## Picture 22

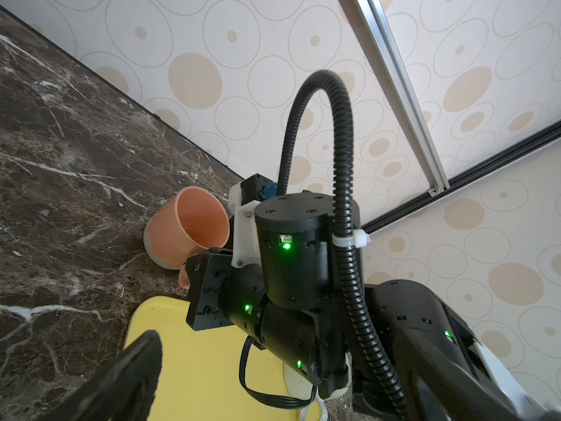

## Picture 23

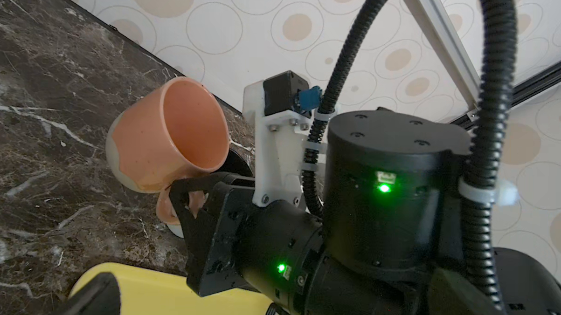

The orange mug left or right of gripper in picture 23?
left

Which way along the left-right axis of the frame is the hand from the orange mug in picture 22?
right

